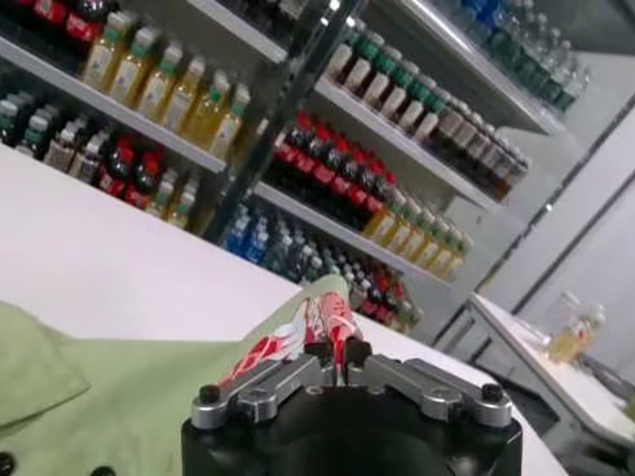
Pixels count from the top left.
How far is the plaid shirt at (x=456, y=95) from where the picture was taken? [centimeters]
I don't see a plaid shirt.
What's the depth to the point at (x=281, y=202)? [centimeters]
135 centimeters
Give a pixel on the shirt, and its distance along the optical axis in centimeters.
(x=52, y=387), 27 centimeters
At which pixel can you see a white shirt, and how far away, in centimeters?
This image doesn't seem to have a white shirt in it.
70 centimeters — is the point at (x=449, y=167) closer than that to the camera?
no
